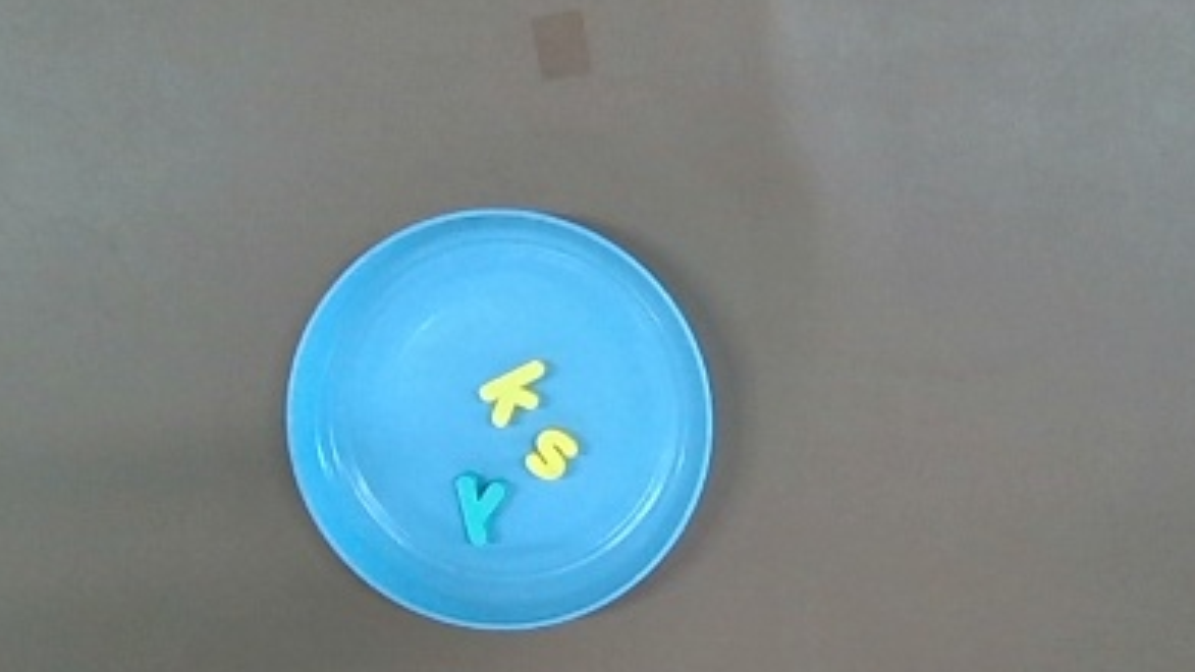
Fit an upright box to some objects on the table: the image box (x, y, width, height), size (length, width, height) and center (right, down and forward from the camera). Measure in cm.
- blue plate: [287, 211, 425, 418]; [19.4, 19.2, 2.1]; [-4.5, 4.1, 56.9] cm

